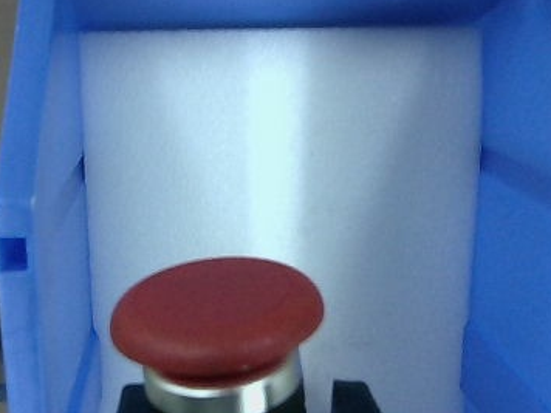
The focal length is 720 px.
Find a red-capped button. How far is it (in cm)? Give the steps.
Location: (209, 322)
Edge pixels: (112, 336), (321, 306)
Size in pixels = sqrt((321 - 112)**2 + (336 - 306)**2) = 211 px
Physical size ~ 4.2 cm
Depth = focal length * physical size / size in pixels = 720 * 4.2 / 211 = 14.3 cm
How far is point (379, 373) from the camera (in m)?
0.34
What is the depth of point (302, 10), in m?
0.29
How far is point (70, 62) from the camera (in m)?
0.28
